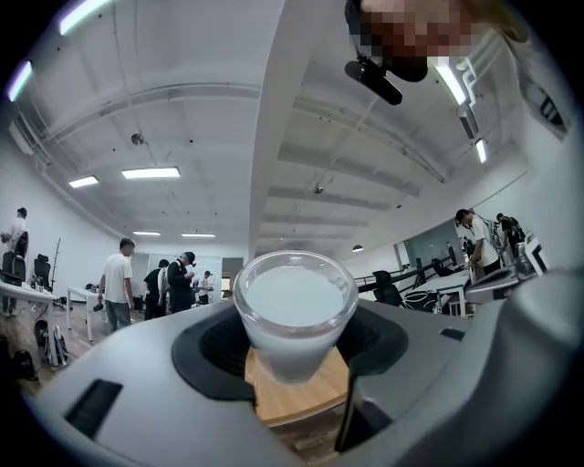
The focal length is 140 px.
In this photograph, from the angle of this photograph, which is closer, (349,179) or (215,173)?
(215,173)

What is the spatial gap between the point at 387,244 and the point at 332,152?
519.8 cm

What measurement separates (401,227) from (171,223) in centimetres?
976.1

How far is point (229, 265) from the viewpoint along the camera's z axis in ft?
18.116

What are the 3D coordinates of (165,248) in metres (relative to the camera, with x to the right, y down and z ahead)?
(-5.367, 0.746, 4.702)

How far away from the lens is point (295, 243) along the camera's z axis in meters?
7.590

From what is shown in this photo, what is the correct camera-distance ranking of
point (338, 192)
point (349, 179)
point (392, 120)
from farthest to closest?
1. point (338, 192)
2. point (349, 179)
3. point (392, 120)

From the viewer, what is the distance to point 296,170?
324.0 centimetres

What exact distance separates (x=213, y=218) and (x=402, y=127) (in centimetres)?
617.2

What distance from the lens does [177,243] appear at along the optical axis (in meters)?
4.946

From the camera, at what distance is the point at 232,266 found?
5.548 meters

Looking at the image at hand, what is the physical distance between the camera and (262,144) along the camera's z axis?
0.967 metres

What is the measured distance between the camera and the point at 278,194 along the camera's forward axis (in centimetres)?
396.2

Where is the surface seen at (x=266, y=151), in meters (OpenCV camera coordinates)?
(-0.197, -0.655, 1.038)

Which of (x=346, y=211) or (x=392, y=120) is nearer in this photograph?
(x=392, y=120)

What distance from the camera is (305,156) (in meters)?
2.794

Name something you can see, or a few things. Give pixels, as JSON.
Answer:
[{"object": "cup", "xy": [293, 310]}]

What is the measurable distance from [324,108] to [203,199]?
3.960m
